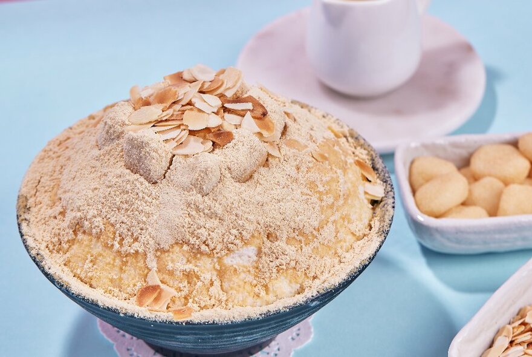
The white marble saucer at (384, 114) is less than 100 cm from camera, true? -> yes
